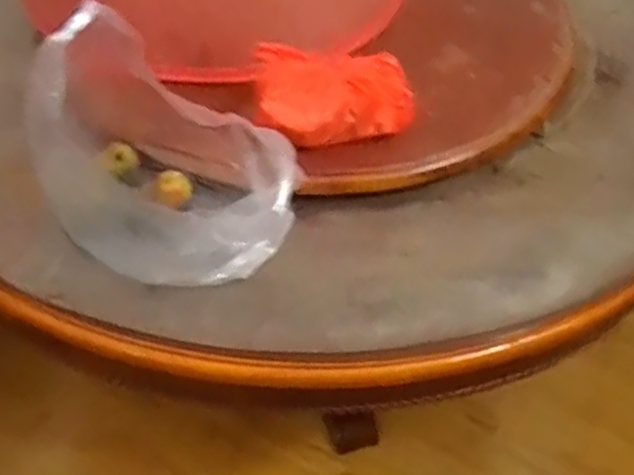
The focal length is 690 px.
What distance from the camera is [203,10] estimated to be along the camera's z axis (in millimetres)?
843

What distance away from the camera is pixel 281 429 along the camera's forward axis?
1.390 metres

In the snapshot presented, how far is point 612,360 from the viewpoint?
5.358 feet

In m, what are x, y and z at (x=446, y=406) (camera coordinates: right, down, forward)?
(0.249, 0.326, 1.334)

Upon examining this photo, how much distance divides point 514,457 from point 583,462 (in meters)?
0.140

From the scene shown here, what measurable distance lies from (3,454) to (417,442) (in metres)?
0.842

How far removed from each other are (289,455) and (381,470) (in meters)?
0.185

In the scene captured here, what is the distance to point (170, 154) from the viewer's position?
2.683 feet

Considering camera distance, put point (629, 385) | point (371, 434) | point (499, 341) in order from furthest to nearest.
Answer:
point (629, 385)
point (371, 434)
point (499, 341)

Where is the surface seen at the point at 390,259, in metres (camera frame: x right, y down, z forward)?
(0.083, 0.025, 0.781)

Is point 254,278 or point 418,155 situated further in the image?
point 418,155

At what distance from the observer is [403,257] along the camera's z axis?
0.785 m

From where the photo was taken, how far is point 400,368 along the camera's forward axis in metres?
0.684

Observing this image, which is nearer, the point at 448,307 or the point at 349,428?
the point at 448,307

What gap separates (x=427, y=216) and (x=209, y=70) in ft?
1.067

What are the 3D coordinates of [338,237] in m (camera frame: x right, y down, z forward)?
(0.024, 0.000, 0.788)

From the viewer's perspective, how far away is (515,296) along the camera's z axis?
75.5 centimetres

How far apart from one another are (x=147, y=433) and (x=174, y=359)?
825mm

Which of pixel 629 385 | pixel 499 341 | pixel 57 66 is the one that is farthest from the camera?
pixel 629 385

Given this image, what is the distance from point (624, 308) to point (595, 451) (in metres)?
0.818

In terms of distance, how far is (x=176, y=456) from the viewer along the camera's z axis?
140.3 cm

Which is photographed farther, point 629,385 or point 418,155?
point 629,385

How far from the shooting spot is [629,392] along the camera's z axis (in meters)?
1.568
